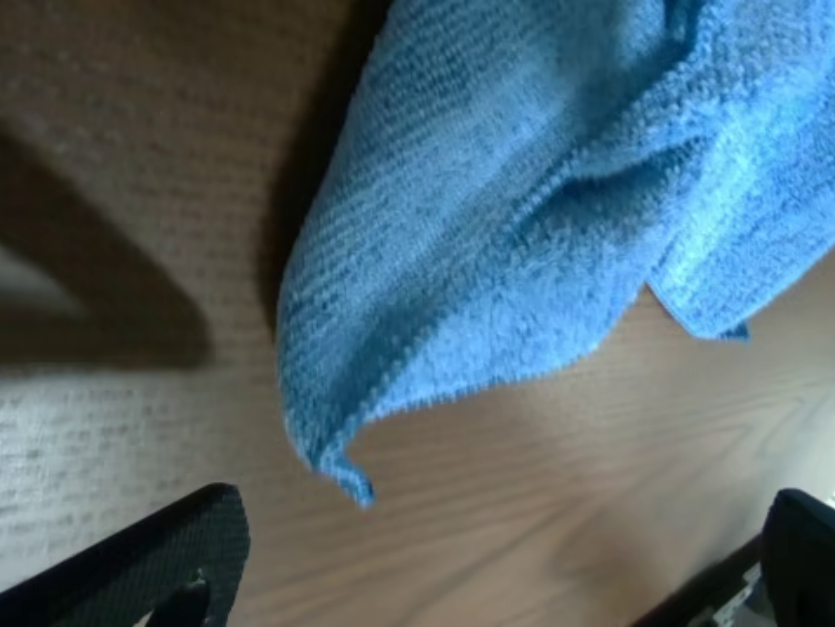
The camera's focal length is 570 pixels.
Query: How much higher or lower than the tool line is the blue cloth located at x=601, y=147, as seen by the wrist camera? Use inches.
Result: up by 2.0 inches
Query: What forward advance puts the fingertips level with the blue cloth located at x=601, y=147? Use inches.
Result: 2.1 inches
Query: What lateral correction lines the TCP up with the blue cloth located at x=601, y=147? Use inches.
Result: right by 0.9 inches
